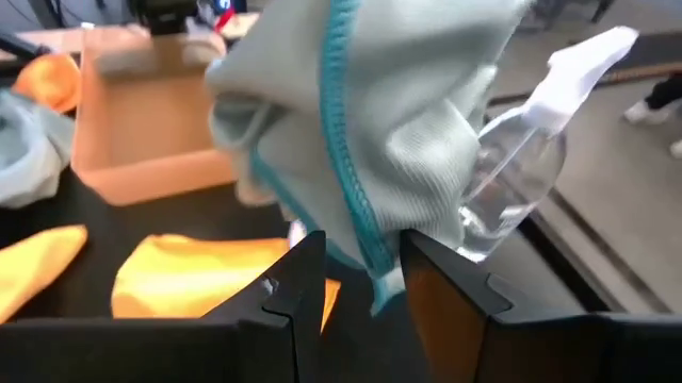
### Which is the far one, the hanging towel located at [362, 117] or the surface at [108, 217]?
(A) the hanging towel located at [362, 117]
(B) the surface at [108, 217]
(B)

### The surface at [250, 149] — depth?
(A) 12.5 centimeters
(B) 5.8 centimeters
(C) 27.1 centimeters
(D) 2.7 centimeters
(A)

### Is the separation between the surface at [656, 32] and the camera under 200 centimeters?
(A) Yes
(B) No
(B)

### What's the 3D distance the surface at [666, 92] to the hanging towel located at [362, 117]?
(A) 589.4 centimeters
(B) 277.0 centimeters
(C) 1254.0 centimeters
(B)

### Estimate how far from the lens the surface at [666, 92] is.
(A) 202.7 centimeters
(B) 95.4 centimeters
(A)

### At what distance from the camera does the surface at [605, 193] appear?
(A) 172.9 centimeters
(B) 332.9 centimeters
(A)

